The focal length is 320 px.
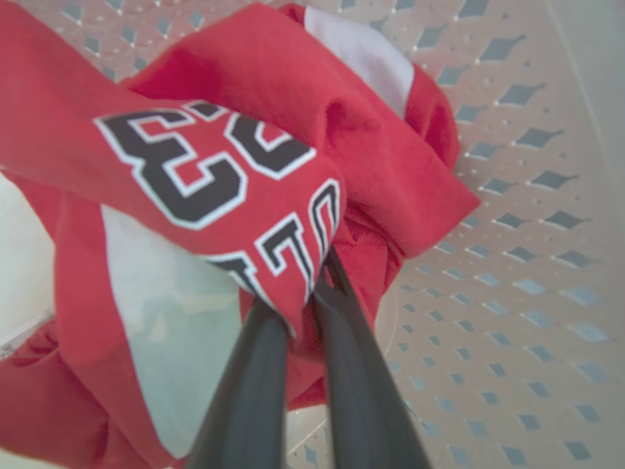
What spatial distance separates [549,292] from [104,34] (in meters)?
0.162

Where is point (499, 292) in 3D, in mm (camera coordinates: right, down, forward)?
(63, 19, 106)

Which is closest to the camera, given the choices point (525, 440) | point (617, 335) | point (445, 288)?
point (617, 335)

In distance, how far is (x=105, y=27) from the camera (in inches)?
3.86

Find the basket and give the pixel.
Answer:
(515, 260)

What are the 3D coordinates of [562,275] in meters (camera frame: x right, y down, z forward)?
(0.070, 0.011, 0.087)

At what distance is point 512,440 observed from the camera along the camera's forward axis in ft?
0.332

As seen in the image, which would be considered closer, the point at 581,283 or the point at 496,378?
the point at 581,283

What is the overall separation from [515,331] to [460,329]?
0.022 metres

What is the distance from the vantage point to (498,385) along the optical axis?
110mm

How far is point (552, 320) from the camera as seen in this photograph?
92 mm

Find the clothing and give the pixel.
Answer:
(210,169)

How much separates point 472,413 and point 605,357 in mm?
51

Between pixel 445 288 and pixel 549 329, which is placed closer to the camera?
pixel 549 329

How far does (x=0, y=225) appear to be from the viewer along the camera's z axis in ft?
0.420

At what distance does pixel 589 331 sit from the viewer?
3.30 inches

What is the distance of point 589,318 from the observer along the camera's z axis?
3.27 inches

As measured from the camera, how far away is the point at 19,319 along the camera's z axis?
134 millimetres
